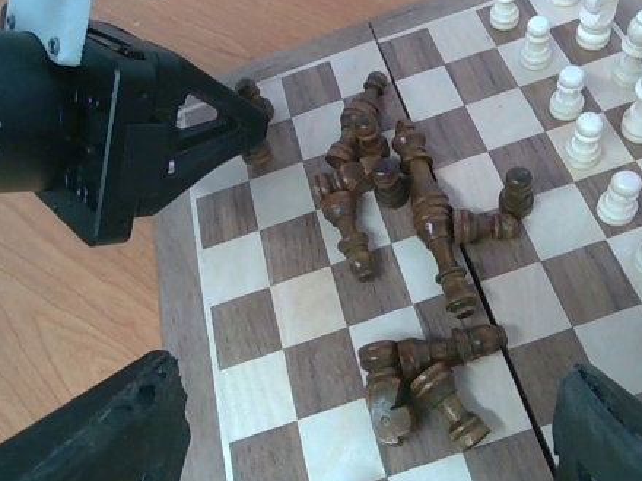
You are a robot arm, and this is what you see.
The side of the gripper that the chessboard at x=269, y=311 is on is the left.
Measured against the claw, the pawn at x=566, y=102 lies right.
